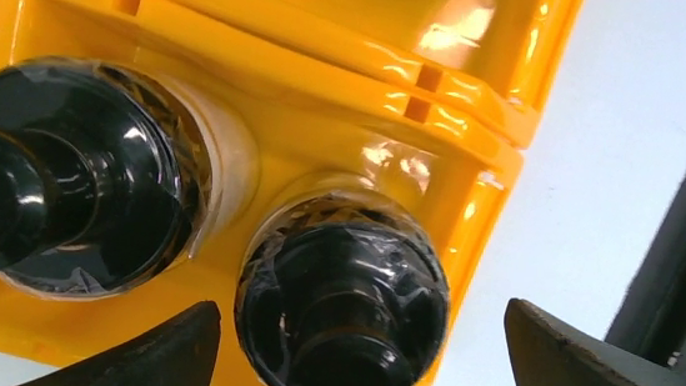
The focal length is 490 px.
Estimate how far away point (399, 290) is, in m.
0.117
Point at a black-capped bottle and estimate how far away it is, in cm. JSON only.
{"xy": [104, 170], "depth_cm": 10.3}
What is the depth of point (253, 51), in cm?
14.3
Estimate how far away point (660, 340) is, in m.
0.266
